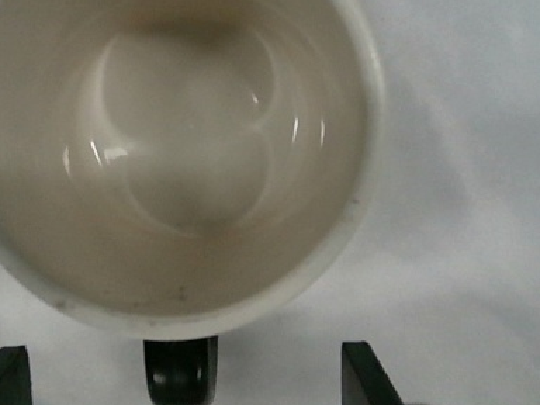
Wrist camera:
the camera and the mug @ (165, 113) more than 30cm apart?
No.

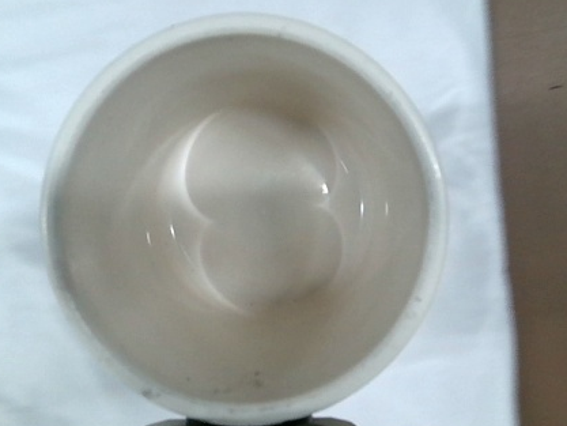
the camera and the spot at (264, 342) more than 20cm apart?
No.

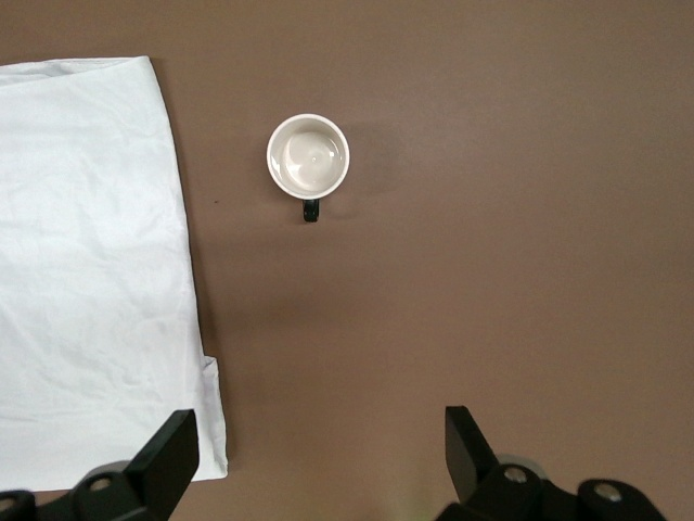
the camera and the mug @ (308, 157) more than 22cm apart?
Yes.

